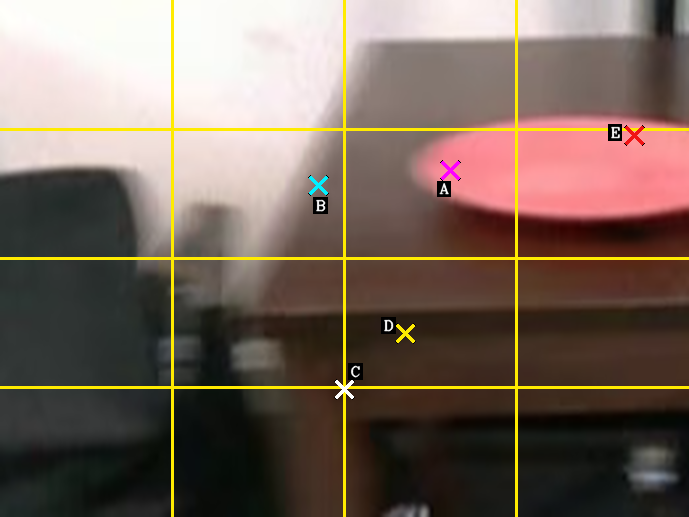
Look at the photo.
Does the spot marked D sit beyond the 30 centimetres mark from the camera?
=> yes
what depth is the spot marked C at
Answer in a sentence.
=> Relative to the camera, the spot marked C sits at a depth of 54.5 centimetres.
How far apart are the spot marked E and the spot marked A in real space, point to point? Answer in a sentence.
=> The spot marked E and the spot marked A sit about 14.1 centimetres from each other.
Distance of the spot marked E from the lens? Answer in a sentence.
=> The photo places the spot marked E at a depth of 73.4 centimetres.
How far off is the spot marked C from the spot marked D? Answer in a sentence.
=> The distance from the spot marked D to the spot marked C is 4.4 centimetres.
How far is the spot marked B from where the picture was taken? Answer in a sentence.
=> The z-distance from the camera to the spot marked B is 72.3 centimetres.
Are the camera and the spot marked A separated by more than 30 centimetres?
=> yes
